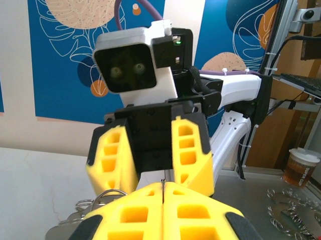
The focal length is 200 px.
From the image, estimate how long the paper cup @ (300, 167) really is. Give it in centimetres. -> 13.8
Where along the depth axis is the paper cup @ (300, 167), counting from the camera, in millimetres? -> 713
